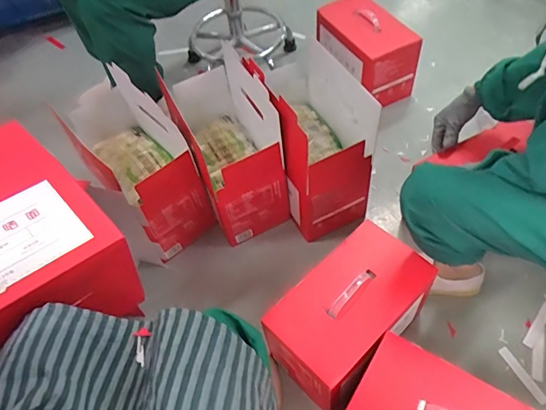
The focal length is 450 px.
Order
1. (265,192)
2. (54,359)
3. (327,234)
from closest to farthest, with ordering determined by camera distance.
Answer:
1. (54,359)
2. (265,192)
3. (327,234)

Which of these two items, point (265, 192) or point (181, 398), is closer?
point (181, 398)

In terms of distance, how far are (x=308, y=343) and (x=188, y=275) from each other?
0.452 meters

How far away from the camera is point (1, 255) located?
59.5cm

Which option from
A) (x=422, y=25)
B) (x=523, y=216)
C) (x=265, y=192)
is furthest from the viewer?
(x=422, y=25)

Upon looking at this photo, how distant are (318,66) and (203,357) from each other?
2.677 ft

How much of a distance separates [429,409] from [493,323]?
373 mm

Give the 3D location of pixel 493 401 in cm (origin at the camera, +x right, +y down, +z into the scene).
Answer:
(34.4, 30.6, 70.2)

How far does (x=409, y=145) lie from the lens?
51.51 inches

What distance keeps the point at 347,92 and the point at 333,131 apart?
0.127 meters

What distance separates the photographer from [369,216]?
3.904ft

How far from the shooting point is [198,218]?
1.110 metres

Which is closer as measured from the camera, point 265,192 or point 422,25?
point 265,192

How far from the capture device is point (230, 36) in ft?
4.821

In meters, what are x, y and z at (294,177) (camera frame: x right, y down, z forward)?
(0.045, -0.059, 0.959)

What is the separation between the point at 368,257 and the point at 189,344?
0.463 metres

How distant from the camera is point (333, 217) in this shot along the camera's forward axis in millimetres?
1102

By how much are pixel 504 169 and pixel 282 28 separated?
1.053 m

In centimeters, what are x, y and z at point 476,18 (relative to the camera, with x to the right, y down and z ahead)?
(75.4, -68.9, 166.5)

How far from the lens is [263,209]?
109.3cm

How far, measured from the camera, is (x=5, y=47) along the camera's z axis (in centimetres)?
134.4

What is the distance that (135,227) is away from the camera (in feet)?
3.256

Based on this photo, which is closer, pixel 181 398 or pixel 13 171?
pixel 181 398
